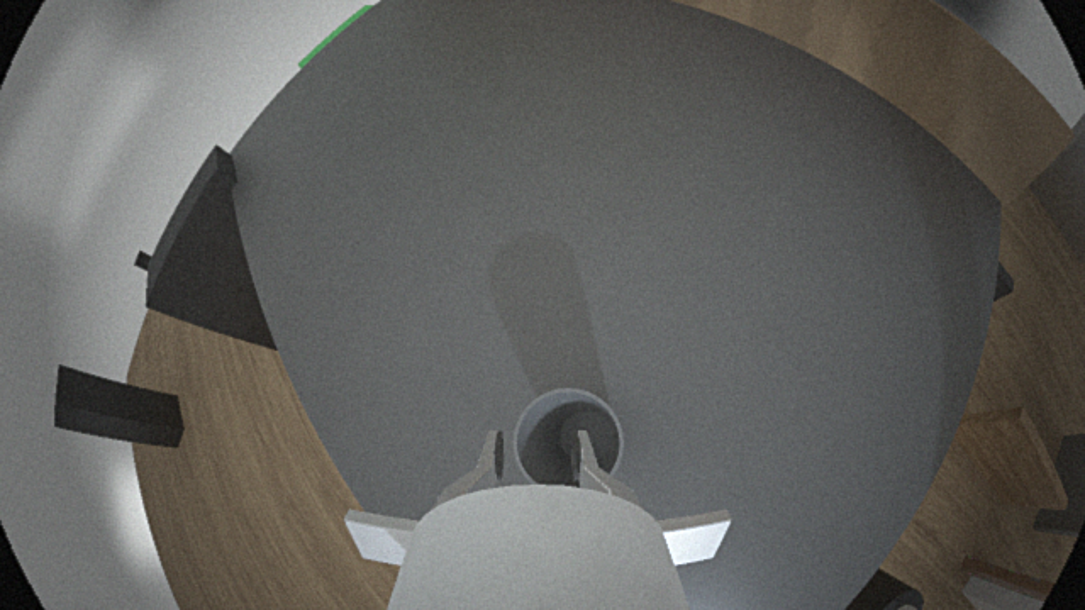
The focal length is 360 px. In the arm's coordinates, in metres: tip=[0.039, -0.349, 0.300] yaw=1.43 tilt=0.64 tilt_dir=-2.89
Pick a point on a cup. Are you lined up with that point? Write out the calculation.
Cup: pixel (553, 436)
Going straight down, the gripper lands at: (594, 430)
Error right in the picture ~ -0.038 m
Error up in the picture ~ -0.005 m
Picture right, in the arm's axes = (cos(yaw), sin(yaw)) = (cos(1.43), sin(1.43)) = (0.140, 0.990)
Picture up, in the arm's axes = (-sin(yaw), cos(yaw)) = (-0.990, 0.140)
Move = error right * picture right + error up * picture up = -0.038 * (0.140, 0.990) + (-0.005) * (-0.990, 0.140) = (0.000, -0.038) m
Goal = tip + move = (0.039, -0.349) + (0.000, -0.038) = (0.039, -0.387) m
Length of the move = sqrt(0.000**2 + (-0.038)**2) = 0.038 m
Lined up (within 0.02 m)? 0.038 >= 0.02, so no
